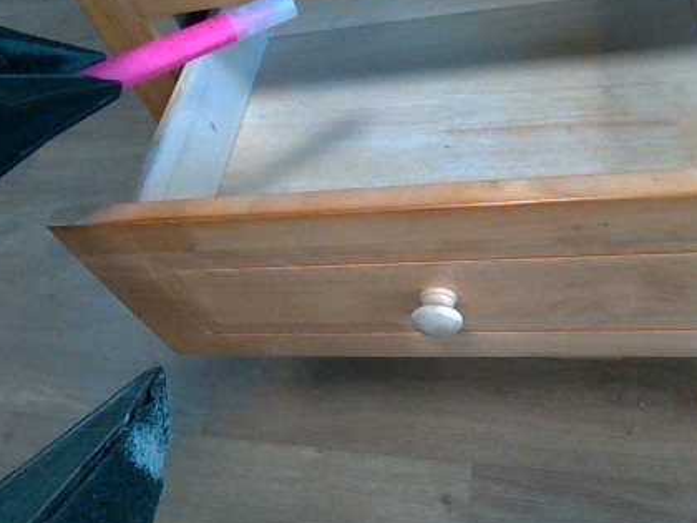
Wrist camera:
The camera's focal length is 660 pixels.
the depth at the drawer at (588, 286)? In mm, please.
Close to 303 millimetres.
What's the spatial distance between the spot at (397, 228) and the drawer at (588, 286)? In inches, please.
Straight line: 3.7 inches.
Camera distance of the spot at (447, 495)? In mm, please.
605 millimetres or so.
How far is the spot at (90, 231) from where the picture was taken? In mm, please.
Roughly 331 millimetres from the viewpoint.
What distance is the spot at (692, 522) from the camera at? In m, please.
I'd estimate 0.538 metres.
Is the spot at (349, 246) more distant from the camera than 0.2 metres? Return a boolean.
True
